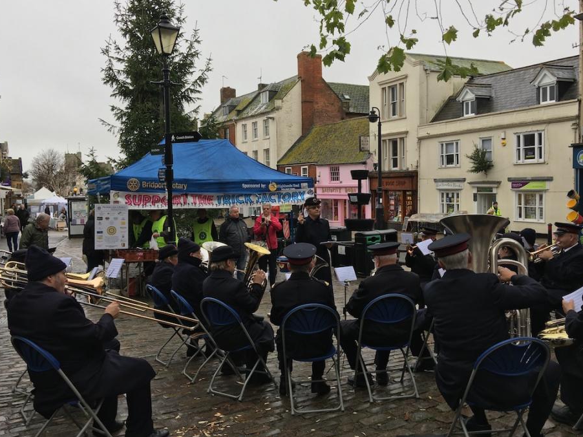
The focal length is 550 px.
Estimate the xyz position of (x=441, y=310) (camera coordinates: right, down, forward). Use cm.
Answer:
(109, 67, 401)

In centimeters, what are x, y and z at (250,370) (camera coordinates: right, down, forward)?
(-44, 164, 590)

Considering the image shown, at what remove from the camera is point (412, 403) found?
17.2 ft

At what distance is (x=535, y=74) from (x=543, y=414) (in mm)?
28655

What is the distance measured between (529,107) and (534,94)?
46.1 inches

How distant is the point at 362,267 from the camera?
39.4ft

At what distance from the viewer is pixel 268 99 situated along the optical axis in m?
51.9

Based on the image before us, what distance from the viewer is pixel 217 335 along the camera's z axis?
18.1ft

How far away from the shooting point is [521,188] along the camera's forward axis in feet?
91.9

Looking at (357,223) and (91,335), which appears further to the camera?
(357,223)

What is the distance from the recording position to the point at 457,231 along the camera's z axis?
5.19m

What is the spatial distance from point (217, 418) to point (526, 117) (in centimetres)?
2720

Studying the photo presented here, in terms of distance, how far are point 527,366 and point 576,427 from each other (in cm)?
116

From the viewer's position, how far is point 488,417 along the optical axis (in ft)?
15.9

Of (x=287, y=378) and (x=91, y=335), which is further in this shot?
(x=287, y=378)

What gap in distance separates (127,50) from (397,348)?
18336 millimetres

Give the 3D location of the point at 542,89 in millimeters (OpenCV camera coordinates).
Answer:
(12573, -6461, 27644)

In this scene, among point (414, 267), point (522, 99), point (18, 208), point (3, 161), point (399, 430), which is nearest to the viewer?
point (399, 430)

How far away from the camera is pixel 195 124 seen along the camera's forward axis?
2050cm

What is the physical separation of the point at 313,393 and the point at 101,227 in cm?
696

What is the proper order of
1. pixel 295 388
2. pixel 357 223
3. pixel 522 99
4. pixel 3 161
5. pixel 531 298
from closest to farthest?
pixel 531 298 < pixel 295 388 < pixel 357 223 < pixel 522 99 < pixel 3 161

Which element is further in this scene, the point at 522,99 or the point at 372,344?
the point at 522,99

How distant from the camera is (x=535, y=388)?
12.8ft
